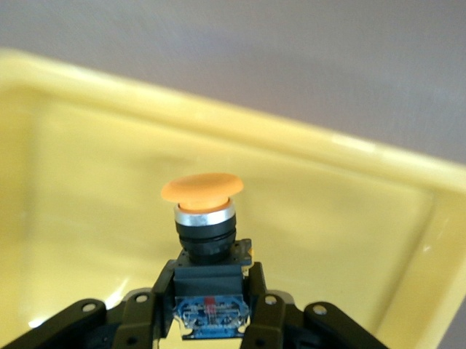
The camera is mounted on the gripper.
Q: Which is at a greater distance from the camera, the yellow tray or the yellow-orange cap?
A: the yellow tray
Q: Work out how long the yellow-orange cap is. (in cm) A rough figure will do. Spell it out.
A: four centimetres
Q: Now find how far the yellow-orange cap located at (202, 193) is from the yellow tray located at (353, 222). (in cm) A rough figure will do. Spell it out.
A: thirteen centimetres
